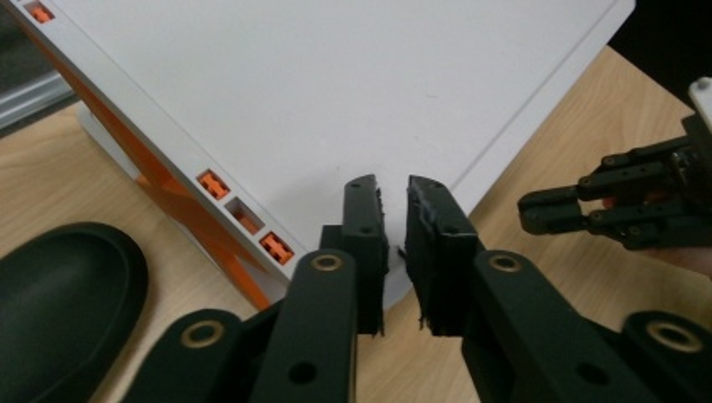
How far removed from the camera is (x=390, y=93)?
0.141 meters

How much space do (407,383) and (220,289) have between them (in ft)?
0.482

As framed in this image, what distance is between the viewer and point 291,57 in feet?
0.447

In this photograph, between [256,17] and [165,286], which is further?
[165,286]

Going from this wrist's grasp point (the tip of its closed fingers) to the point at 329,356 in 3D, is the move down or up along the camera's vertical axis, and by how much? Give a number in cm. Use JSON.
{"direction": "down", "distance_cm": 2.0}

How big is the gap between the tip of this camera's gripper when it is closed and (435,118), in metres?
0.050

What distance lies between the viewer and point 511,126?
145 mm

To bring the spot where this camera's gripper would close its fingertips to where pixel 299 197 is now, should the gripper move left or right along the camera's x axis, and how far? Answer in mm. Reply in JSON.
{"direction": "left", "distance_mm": 26}

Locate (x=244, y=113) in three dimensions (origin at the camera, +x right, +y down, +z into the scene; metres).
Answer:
(-0.037, -0.029, 0.120)

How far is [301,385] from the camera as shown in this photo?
4.7 cm

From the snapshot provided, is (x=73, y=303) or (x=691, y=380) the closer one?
(x=691, y=380)

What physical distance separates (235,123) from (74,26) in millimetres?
60

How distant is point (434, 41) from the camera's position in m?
0.156

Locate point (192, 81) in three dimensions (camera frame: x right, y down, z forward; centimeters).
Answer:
(-4.9, -3.6, 10.8)

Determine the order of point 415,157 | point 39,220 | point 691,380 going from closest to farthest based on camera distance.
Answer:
point 691,380 → point 415,157 → point 39,220

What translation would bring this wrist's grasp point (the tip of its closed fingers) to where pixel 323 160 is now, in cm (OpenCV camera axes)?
(-2.0, -1.5, 0.5)

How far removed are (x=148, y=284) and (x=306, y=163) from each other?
0.197 meters

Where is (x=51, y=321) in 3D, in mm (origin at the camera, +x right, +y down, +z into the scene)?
(-176, 69, 209)

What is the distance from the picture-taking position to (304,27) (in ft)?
0.466

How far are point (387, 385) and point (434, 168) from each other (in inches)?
7.53

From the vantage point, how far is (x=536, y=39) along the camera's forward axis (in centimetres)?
17.1

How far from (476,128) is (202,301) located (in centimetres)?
21.1

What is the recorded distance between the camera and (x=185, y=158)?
10.8 centimetres

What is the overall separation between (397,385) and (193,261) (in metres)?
0.168

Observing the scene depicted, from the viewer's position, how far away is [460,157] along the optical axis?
13.5cm

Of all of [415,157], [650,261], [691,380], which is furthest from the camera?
[650,261]
